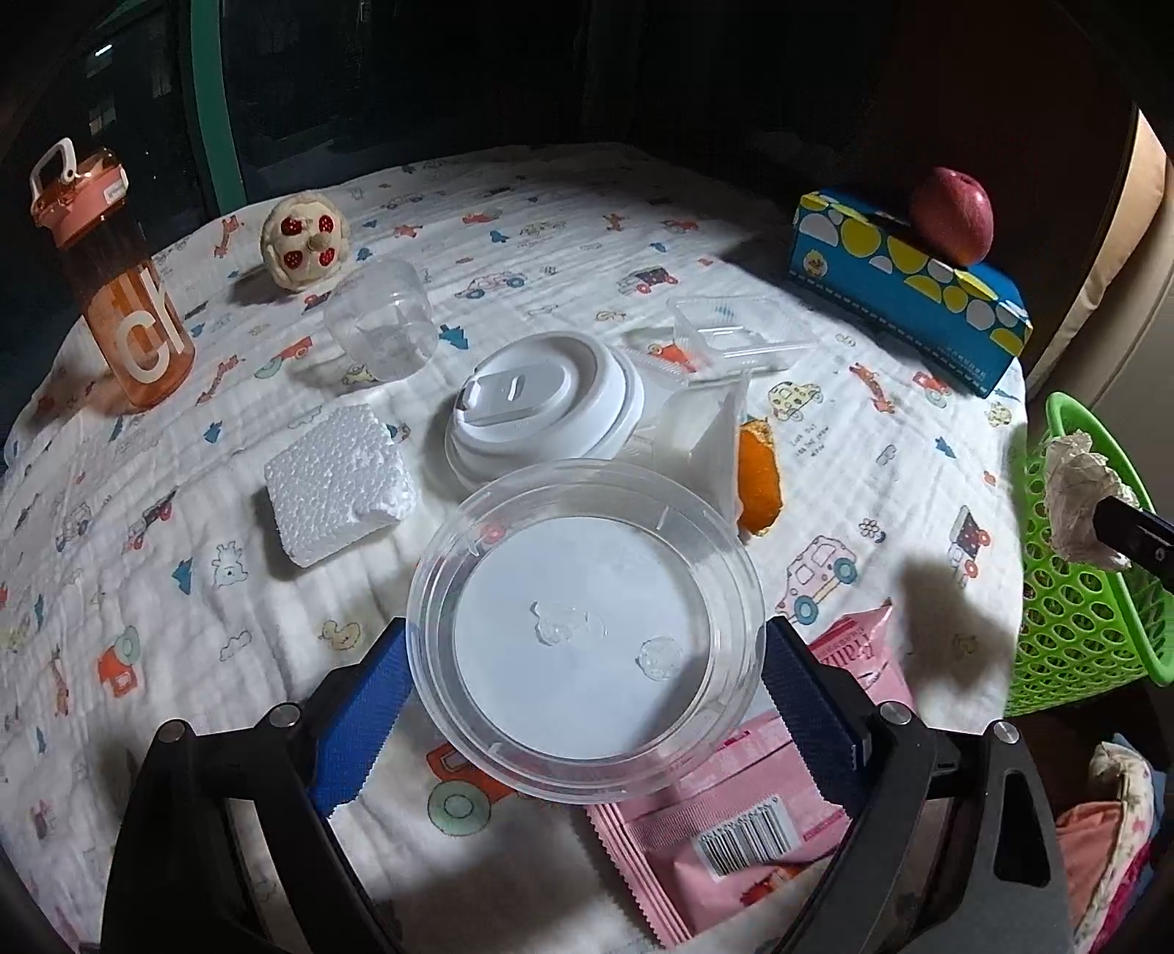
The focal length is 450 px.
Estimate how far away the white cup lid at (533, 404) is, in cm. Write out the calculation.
Physical size ≈ 8.6 cm
Opposite edges: (449, 423), (640, 380)
Size in pixels = √((640 - 449)² + (423 - 380)²) = 196 px
Distance = focal length × physical size / size in pixels = 450 × 8.6 / 196 = 19.7 cm
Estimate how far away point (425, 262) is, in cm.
32.5
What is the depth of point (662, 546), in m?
0.128
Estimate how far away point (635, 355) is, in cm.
21.5
